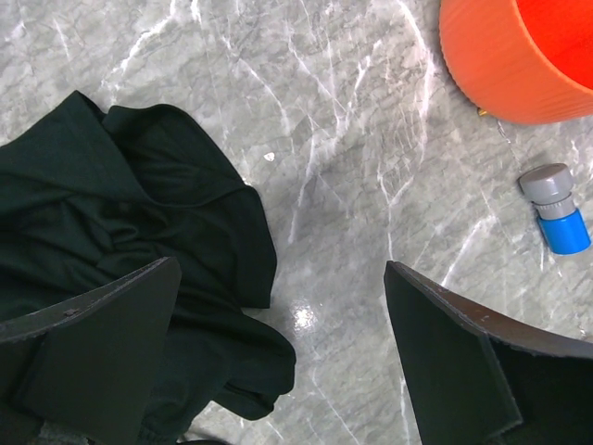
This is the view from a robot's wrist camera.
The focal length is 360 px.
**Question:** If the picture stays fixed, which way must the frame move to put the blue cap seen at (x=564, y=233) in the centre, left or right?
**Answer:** right

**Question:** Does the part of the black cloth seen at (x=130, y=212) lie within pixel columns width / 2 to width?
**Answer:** no

